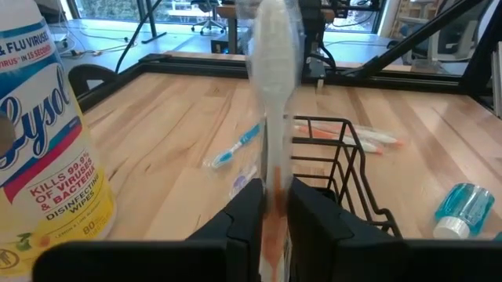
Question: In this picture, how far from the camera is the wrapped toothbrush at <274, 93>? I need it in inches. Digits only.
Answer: 3.9

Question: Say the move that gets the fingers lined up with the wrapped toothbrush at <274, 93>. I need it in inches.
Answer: left: 0.1, up: 1.6

